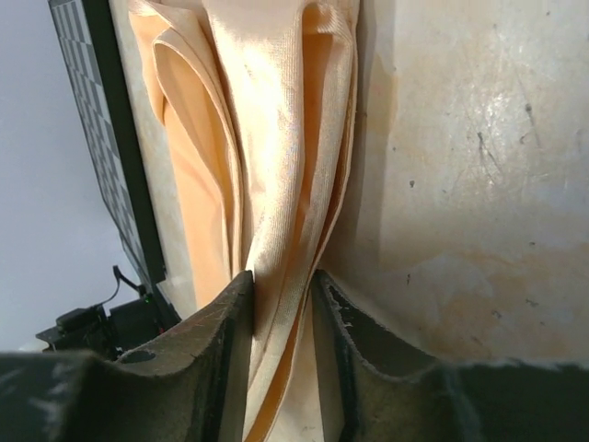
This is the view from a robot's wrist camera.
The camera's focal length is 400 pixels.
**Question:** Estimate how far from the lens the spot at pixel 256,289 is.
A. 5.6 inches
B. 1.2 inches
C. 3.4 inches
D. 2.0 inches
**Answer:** A.

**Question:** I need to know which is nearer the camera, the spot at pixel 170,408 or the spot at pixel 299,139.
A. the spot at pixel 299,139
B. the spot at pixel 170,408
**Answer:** B.

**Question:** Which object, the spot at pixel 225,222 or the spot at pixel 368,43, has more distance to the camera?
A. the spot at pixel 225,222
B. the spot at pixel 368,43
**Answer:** A.

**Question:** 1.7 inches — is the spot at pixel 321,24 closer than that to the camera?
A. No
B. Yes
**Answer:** A.

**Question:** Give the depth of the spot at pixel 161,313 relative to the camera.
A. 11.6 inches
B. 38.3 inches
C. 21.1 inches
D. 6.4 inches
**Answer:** C.

